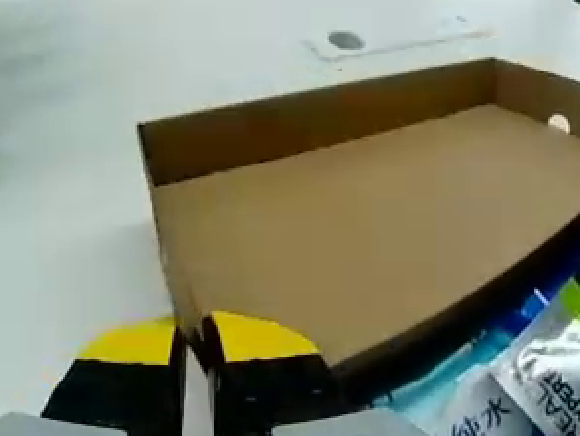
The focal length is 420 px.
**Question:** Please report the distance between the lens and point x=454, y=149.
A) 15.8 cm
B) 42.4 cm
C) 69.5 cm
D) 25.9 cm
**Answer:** D) 25.9 cm

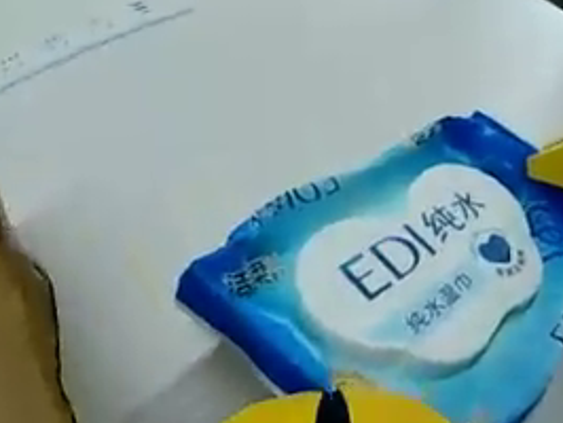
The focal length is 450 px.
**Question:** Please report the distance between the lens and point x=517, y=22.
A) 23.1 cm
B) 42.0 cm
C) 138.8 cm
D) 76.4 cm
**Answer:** B) 42.0 cm

